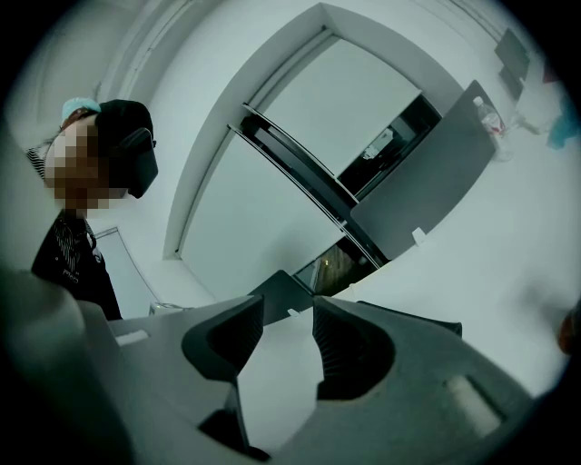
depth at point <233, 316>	5.5 cm.
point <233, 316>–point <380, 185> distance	39.9 cm.
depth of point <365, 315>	5.4 cm.
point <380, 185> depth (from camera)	31.3 cm.
